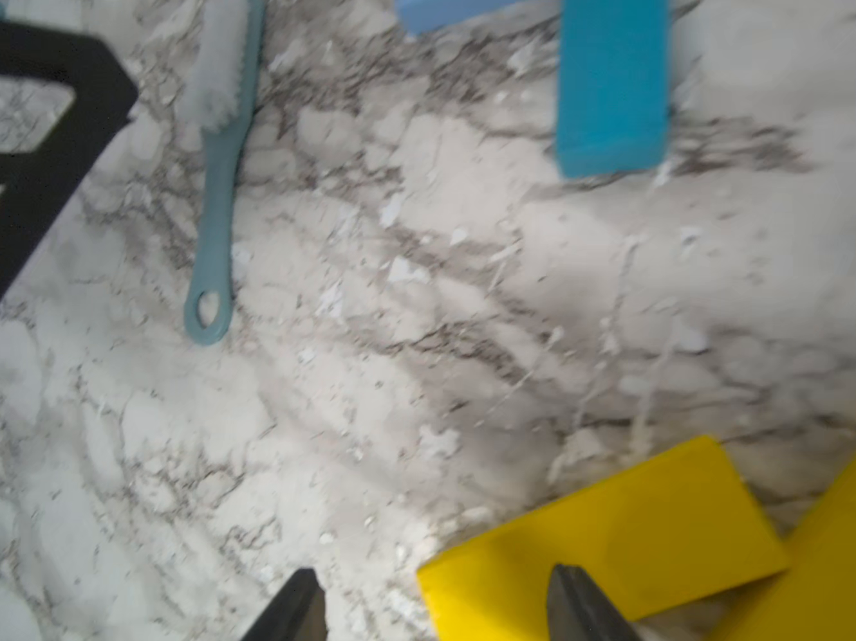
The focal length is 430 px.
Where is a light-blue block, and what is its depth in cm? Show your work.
Location: (613, 24)
Edge pixels: (559, 71), (667, 72)
Size in pixels = √((667 − 559)² + (72 − 71)²) = 108 px
Actual size ≈ 2.9 cm
Depth = focal length × actual size / size in pixels = 430 × 2.9 / 108 = 11.5 cm
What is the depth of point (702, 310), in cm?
12.0
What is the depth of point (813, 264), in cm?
11.0
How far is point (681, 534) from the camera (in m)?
0.106
